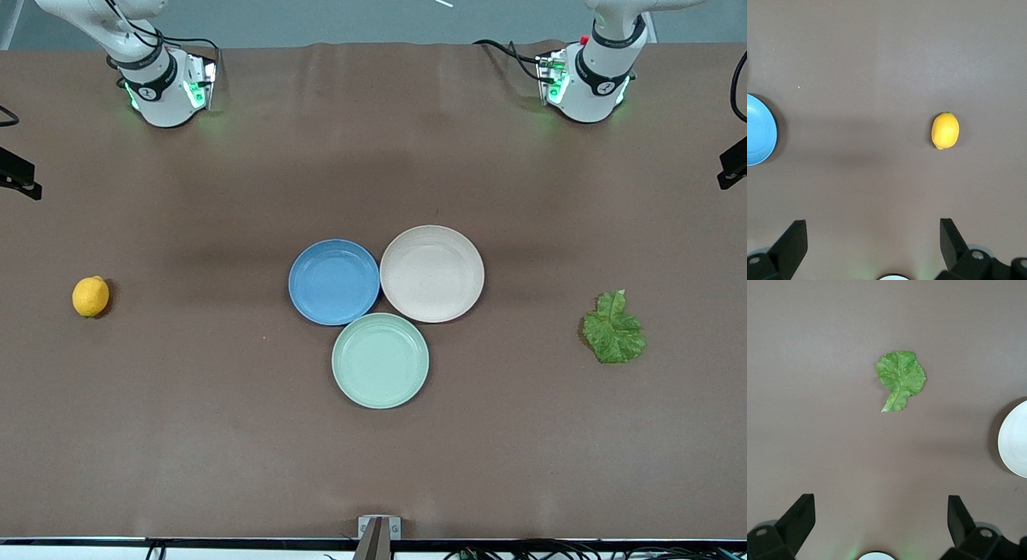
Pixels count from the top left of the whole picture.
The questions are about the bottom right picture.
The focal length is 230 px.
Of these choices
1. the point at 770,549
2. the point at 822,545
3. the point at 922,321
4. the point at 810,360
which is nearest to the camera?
the point at 770,549

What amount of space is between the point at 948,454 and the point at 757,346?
0.586 meters

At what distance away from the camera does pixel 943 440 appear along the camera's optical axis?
617mm

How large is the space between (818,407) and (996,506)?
0.584 meters

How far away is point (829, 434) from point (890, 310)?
1.199ft

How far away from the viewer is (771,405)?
63.1 cm

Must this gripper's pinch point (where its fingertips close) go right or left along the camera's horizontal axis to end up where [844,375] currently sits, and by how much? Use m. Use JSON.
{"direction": "left", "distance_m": 0.107}

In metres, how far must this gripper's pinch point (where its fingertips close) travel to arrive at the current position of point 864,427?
0.467

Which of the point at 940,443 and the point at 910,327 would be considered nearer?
the point at 910,327

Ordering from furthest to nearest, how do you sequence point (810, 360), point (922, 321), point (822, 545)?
point (822, 545), point (810, 360), point (922, 321)

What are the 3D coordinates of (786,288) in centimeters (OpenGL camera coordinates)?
(-24.9, 32.6, -57.1)

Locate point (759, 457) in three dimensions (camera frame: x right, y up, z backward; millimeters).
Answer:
(-370, -108, -663)

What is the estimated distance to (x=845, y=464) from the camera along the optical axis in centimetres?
65.0

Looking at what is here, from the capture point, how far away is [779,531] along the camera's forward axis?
0.114 metres

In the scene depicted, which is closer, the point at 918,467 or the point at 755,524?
the point at 918,467

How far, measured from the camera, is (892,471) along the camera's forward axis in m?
0.644

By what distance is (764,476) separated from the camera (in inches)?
26.50

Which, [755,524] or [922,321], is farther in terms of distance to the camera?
[755,524]

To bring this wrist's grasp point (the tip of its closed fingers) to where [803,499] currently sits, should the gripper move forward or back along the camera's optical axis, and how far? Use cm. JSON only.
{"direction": "back", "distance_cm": 2.2}

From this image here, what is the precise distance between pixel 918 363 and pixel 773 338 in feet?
1.250

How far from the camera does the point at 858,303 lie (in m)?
0.566

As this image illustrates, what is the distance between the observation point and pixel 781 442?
65.0 centimetres

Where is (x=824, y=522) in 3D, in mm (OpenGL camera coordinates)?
(-191, -315, -691)

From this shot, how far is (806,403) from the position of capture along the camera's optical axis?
2.045 ft

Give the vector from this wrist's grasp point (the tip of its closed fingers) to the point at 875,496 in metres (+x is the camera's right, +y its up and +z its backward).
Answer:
(-0.031, -0.162, -0.499)

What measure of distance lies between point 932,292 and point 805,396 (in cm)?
42.1

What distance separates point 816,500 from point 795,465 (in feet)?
0.397
